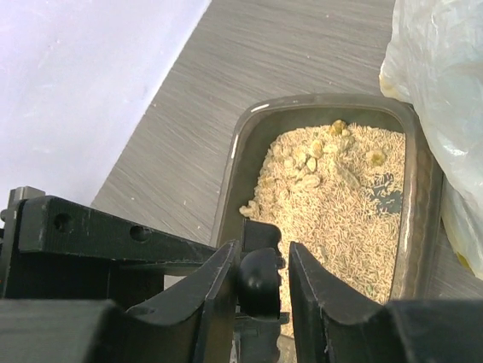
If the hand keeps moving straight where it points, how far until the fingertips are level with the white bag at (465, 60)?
Something like 8.7 cm.
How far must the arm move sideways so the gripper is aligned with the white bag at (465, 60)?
It's 10.4 cm right.
